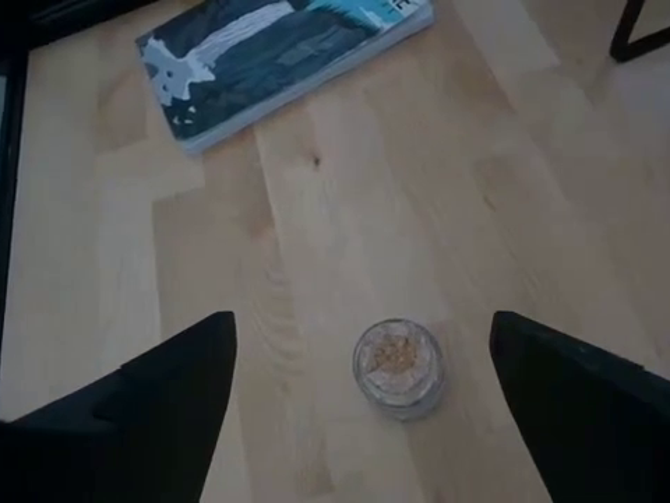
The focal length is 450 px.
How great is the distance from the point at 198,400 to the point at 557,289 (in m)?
0.218

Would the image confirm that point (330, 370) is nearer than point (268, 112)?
Yes

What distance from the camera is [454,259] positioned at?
0.263 metres

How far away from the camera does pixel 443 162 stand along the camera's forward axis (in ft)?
0.955

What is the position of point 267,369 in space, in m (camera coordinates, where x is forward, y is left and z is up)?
(0.257, 0.039, -0.067)

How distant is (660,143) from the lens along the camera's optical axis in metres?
0.269

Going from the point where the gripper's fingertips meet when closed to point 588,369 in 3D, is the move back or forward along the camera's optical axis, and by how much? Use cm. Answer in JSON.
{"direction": "back", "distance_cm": 3.4}

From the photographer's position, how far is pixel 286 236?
11.45 inches

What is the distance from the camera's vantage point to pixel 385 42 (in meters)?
0.334

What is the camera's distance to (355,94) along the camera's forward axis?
32.9 cm

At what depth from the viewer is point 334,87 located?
1.101 ft

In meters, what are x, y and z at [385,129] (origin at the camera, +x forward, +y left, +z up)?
(0.311, -0.035, 0.084)

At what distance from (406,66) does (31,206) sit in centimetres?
30.9

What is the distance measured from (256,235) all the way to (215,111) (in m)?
0.107

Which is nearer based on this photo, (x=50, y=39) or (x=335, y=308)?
(x=335, y=308)

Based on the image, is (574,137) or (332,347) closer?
(332,347)

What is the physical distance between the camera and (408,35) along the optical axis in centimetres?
33.8

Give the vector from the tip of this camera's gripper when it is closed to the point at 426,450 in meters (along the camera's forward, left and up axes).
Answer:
(0.115, -0.038, -0.080)

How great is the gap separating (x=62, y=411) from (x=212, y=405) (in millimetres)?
34

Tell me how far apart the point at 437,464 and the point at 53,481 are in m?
0.210

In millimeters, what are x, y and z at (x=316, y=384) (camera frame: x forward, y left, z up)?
(248, 11, -73)

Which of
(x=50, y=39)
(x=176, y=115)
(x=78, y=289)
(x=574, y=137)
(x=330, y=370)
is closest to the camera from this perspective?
(x=330, y=370)

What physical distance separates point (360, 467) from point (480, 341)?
0.294ft

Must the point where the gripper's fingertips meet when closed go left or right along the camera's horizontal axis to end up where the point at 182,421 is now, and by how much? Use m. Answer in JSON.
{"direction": "left", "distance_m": 0.033}

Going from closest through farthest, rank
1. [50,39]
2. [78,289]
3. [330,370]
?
1. [330,370]
2. [78,289]
3. [50,39]

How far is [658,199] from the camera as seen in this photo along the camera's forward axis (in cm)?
25.5

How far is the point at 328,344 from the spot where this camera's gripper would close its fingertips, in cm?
15.1
